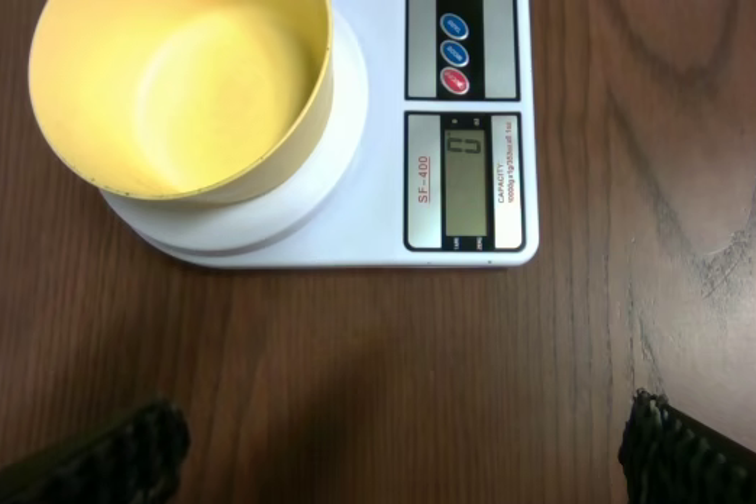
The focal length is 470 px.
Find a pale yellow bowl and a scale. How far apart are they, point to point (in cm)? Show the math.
Pale yellow bowl: pixel (183, 84), depth ≈ 21.8 cm
Scale: pixel (409, 194), depth ≈ 21.8 cm
Difference across the image ≈ 11.7 cm
Depth difference = 21.8 - 21.8 = 0.0 cm
Straight-line distance = √(difference across the image² + depth difference²) = √(11.7² + 0.0²) = 11.7 cm
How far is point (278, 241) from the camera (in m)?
0.214
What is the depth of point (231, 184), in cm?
16.3
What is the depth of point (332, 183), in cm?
20.4
